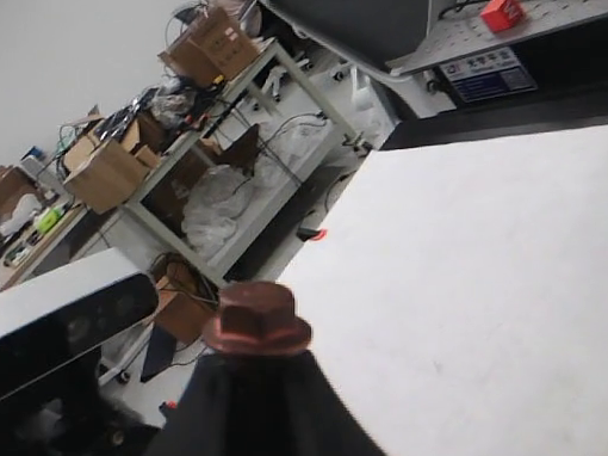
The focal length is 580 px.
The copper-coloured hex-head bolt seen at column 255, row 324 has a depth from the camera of ten centimetres.
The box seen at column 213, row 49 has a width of thirty-one centimetres.
